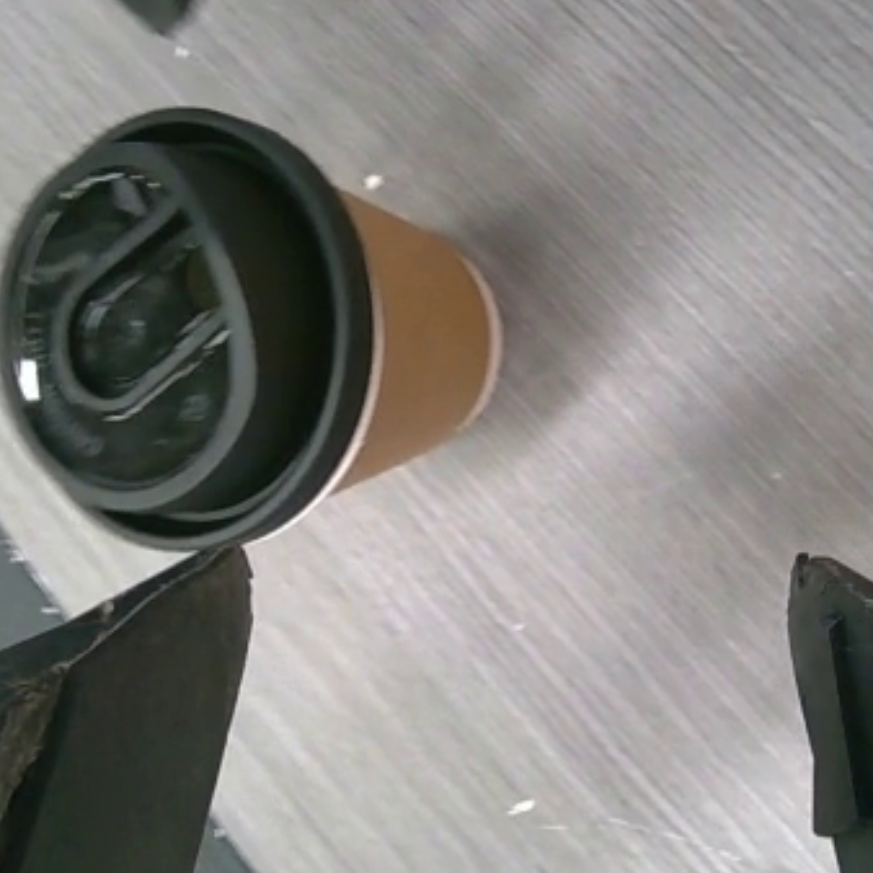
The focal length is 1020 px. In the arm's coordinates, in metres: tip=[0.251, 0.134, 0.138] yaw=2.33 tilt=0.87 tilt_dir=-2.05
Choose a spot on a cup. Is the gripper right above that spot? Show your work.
Cup: pixel (236, 342)
Where the gripper would land: (693, 495)
Offset right in the picture ≈ -0.056 m
Offset up in the picture ≈ 0.035 m
Picture right, in the arm's axes = (cos(yaw), sin(yaw)) = (cos(2.33), sin(2.33)) = (-0.688, 0.725)
Picture up, in the arm's axes = (-sin(yaw), cos(yaw)) = (-0.725, -0.688)
Move = offset right * picture right + offset up * picture up = -0.056 * (-0.688, 0.725) + 0.035 * (-0.725, -0.688) = (0.013, -0.065) m
Goal = tip + move = (0.251, 0.134) + (0.013, -0.065) = (0.264, 0.069) m
Distance to move = sqrt(0.013^2 + (-0.065)^2) = 0.066 m
Lined up (within 0.02 m)? 0.066 >= 0.02, so no
